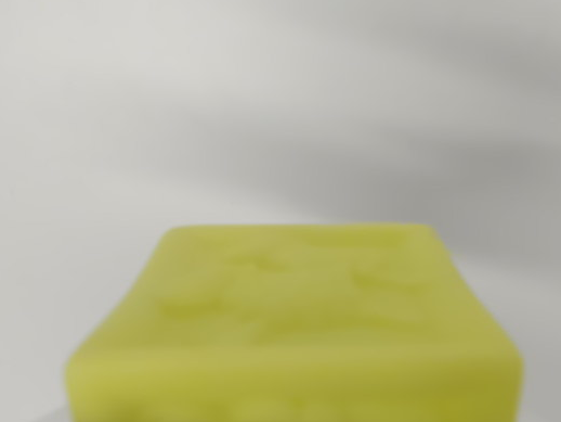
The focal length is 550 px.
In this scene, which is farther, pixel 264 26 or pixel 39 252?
pixel 39 252

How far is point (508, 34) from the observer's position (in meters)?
0.25

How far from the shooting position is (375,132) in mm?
268

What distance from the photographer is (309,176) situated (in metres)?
0.28

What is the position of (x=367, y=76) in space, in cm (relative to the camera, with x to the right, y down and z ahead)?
(4.2, -6.4, 26.2)

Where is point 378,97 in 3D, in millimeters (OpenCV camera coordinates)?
(47, -55, 264)

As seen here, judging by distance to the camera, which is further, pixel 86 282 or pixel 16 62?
pixel 86 282

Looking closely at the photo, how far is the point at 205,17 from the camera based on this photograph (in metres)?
0.26

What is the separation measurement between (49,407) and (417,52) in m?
0.27

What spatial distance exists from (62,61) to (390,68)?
0.16m

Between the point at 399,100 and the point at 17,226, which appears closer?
the point at 399,100

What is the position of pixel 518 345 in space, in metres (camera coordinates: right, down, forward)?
(0.128, 0.072, 0.291)

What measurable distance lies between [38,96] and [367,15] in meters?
0.16

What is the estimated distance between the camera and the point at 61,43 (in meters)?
0.27

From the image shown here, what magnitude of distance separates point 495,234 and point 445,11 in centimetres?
11.2

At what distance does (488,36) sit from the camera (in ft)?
0.83

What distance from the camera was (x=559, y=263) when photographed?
0.28m

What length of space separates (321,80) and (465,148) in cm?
7.8

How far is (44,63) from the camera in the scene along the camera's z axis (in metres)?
0.27

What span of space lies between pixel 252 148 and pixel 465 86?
0.349ft

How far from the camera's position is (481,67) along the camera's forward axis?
0.26 m
